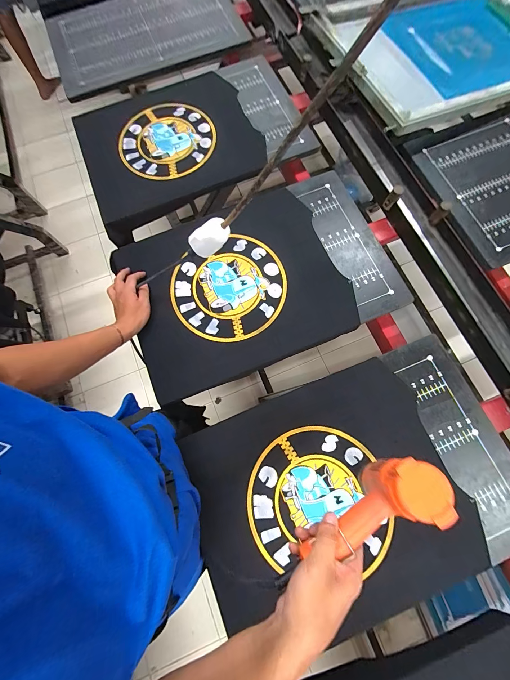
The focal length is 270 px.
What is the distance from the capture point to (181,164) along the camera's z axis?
0.752 m

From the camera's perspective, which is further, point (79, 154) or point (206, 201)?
point (79, 154)

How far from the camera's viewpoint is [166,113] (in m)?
0.820

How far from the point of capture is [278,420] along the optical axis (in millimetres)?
554

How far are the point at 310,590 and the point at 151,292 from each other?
1.949 feet

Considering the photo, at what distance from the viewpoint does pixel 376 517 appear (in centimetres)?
32.5

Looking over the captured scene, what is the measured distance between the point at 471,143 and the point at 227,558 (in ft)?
3.692

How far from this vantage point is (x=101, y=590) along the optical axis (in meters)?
0.248

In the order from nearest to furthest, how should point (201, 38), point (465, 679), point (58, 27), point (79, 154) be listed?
point (465, 679) → point (201, 38) → point (58, 27) → point (79, 154)

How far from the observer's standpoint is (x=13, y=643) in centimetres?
17.3

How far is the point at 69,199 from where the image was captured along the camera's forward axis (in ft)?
6.848

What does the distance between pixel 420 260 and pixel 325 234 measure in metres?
0.230

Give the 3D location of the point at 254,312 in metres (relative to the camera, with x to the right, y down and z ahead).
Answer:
(-0.001, -0.062, 0.613)

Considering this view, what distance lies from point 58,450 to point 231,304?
1.409ft

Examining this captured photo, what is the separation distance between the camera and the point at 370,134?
29.72 inches

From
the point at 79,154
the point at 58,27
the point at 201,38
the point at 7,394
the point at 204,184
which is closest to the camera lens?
the point at 7,394

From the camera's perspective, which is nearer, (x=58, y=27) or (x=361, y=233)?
(x=361, y=233)

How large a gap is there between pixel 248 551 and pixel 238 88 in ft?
3.931

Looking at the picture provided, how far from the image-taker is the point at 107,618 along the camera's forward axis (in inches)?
9.60

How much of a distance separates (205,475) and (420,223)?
0.736m

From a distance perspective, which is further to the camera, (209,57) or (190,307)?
(209,57)

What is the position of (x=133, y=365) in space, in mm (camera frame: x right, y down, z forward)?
(-687, 145, 1541)

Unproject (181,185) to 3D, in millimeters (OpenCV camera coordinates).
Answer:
(-200, -421, 746)
